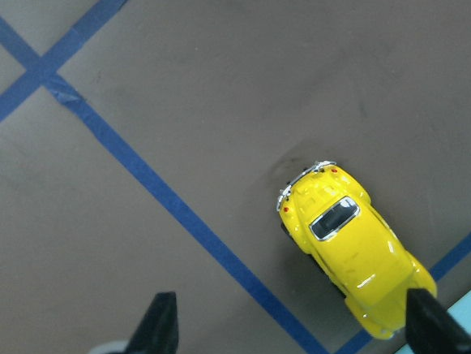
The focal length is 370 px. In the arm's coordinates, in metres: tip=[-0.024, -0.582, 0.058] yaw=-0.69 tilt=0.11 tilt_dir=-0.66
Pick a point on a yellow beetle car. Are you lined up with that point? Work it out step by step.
Yellow beetle car: pixel (328, 215)
Going straight down, the gripper lands at: (270, 253)
Offset right in the picture ≈ 0.026 m
Offset up in the picture ≈ 0.028 m
Picture right, in the arm's axes = (cos(yaw), sin(yaw)) = (cos(-0.69), sin(-0.69)) = (0.771, -0.637)
Picture up, in the arm's axes = (-sin(yaw), cos(yaw)) = (0.637, 0.771)
Move = offset right × picture right + offset up × picture up = 0.026 × (0.771, -0.637) + 0.028 × (0.637, 0.771) = (0.038, 0.005) m
Goal = tip + move = (-0.024, -0.582) + (0.038, 0.005) = (0.014, -0.577) m
Length of the move = √(0.038² + 0.005²) = 0.038 m
Lined up (within 0.02 m)? 0.038 ≥ 0.02, so no
